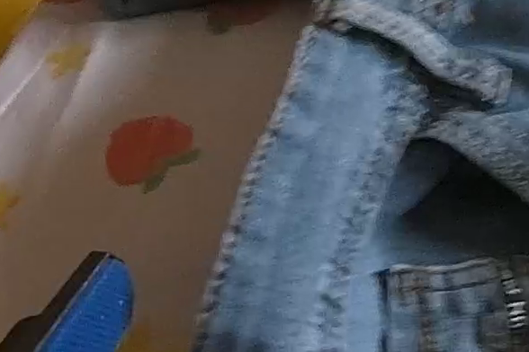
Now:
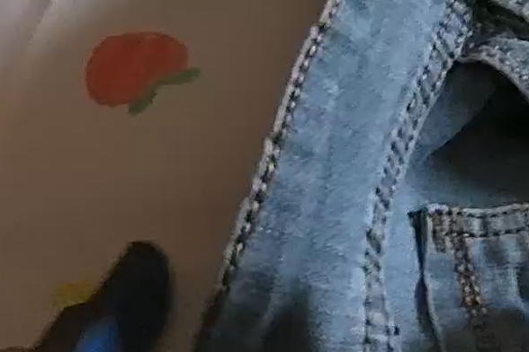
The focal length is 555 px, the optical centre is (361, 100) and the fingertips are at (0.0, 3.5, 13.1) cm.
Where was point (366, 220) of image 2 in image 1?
[319, 287]
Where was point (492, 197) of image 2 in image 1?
[458, 253]
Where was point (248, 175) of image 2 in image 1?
[212, 259]
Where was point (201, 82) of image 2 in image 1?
[202, 161]
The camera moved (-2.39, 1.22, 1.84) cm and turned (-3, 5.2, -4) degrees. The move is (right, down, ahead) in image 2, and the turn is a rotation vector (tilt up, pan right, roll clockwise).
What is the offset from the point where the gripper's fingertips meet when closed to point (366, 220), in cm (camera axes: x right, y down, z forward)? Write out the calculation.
Match in image 1: (319, 287)
Lens distortion: small
Corrected for the turn = (319, 287) rotated by (3, -5.2, 4) degrees = (257, 252)
Disparity in x = 257 - 366 = -109 px
Pixels from centre = 257 - 361 = -104 px
Depth = (focal length * move right - pixels from centre * move ahead) / disparity = (555 * (-2.39) - (-104) * 1.84) / (-109) = (-1326.45 - (-191.36)) / (-109) = -1135.09 / (-109) = 10.4 cm
Right of the camera = (x - centre x) * depth / focal length = (366 - 361) * 10.4 / 555 = 0.1 cm
Down from the camera = (y - centre y) * depth / focal length = (220 - 100) * 10.4 / 555 = 2.2 cm
From the fingertips = (right, down, depth) - fingertips = (0.1, 2.2, 10.4) - (0.0, 3.5, 13.1) = (0.1, -1.3, -2.7) cm
Would closing now pinch that exact spot? no
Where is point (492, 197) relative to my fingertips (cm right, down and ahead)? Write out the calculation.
Match in image 1: (458, 253)
Lens distortion: small
Corrected for the turn = (458, 253) rotated by (3, -5.2, 4) degrees = (396, 225)
Disparity in x = 396 - 492 = -96 px
Pixels from centre = 396 - 361 = 35 px
Depth = (focal length * move right - pixels from centre * move ahead) / disparity = (555 * (-2.39) - 35 * 1.84) / (-96) = (-1326.45 - 64.4) / (-96) = -1390.85 / (-96) = 14.5 cm
Right of the camera = (x - centre x) * depth / focal length = (492 - 361) * 14.5 / 555 = 3.4 cm
Down from the camera = (y - centre y) * depth / focal length = (197 - 100) * 14.5 / 555 = 2.5 cm
From the fingertips = (right, down, depth) - fingertips = (3.4, 2.5, 14.5) - (0.0, 3.5, 13.1) = (3.4, -1.0, 1.4) cm
Would closing now pinch that exact spot? no
